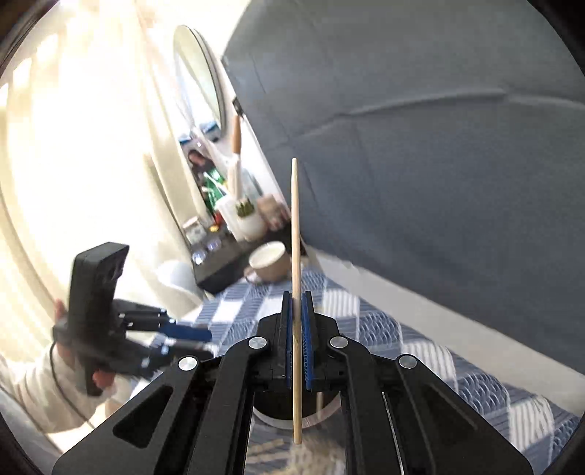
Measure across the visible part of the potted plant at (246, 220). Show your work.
True size ≈ 7.4 cm
Opposite edges: (239, 225), (259, 213)
Size in pixels = √((259 - 239)² + (225 - 213)²) = 23 px
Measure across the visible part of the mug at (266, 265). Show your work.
True size ≈ 10.6 cm
Opposite edges: (258, 247), (274, 282)
Size in pixels = √((274 - 258)² + (282 - 247)²) = 38 px
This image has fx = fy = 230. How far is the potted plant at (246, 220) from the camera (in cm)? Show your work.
Distance from the camera = focal length × true size / size in pixels = 230 × 7.4 / 23 = 74.0 cm
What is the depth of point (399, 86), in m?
0.178
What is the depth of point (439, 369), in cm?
22.8
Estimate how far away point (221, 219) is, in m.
1.019
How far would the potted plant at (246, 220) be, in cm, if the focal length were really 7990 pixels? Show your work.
Distance from the camera = focal length × true size / size in pixels = 7990 × 7.4 / 23 = 2570.7 cm
